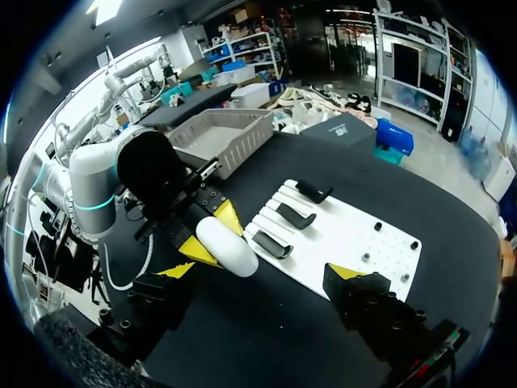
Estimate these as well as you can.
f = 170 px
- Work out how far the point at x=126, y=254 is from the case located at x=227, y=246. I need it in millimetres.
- Approx. 422 mm
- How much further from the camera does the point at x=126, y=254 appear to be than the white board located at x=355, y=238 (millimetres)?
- Approx. 96 mm
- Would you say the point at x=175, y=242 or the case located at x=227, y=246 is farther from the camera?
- The point at x=175, y=242
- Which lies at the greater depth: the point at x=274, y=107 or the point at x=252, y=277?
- The point at x=274, y=107
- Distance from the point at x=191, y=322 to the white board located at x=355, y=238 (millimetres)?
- Approx. 309 mm
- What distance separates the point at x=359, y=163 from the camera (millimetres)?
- Approx. 344 mm
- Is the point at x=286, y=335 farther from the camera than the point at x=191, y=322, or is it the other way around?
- The point at x=191, y=322
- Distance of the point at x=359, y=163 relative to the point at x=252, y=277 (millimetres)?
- Approx. 334 mm
